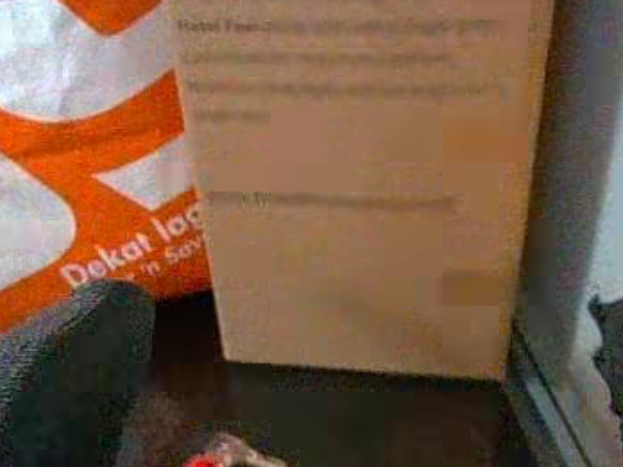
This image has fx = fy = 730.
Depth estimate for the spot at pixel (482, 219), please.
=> 35.4 centimetres
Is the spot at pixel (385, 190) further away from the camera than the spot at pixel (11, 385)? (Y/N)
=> Y
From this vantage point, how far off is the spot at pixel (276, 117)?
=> 34.3 centimetres
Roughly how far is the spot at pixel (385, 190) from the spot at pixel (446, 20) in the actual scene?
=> 8.7 centimetres
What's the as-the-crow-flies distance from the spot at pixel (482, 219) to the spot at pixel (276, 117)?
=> 11.2 centimetres
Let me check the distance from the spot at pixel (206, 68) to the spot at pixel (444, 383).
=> 22.4 centimetres
